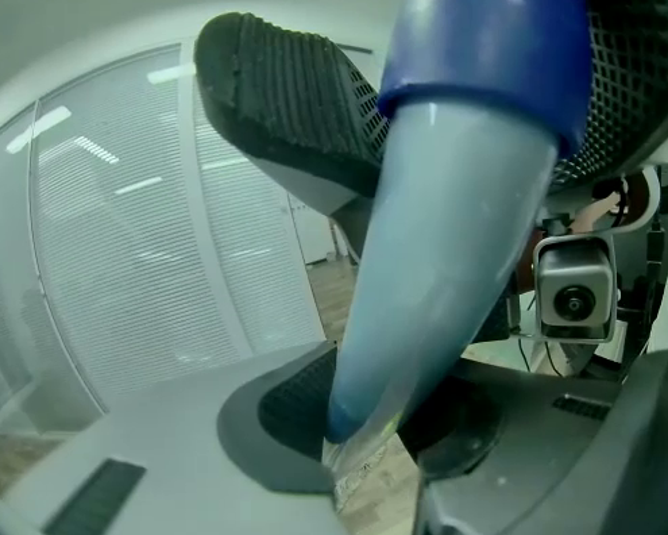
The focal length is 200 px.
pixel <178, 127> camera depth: 33.6 inches
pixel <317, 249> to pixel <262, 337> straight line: 141.6 inches
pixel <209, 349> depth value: 43.9 inches
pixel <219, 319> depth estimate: 43.9 inches
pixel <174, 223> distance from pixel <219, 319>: 23.1 inches
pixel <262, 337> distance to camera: 48.1 inches
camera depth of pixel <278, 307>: 48.6 inches
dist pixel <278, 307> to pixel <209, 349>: 19.4 inches
